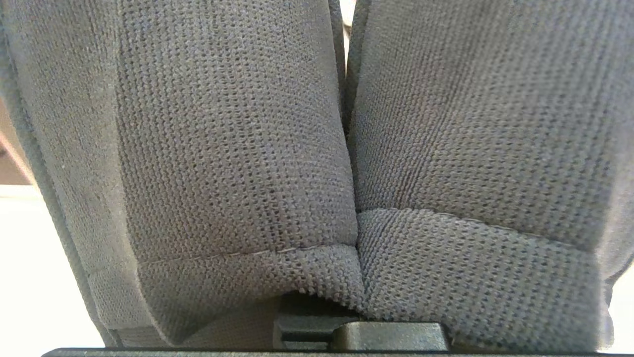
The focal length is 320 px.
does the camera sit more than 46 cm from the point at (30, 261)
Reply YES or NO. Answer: YES
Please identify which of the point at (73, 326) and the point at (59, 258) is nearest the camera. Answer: The point at (73, 326)
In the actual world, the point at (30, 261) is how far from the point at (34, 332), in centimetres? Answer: Around 20.0 cm
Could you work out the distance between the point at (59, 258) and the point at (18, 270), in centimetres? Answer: Around 8.1 cm
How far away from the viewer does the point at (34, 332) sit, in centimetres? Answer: Around 66.7 cm
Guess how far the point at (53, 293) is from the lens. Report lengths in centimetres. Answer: Around 73.0 cm
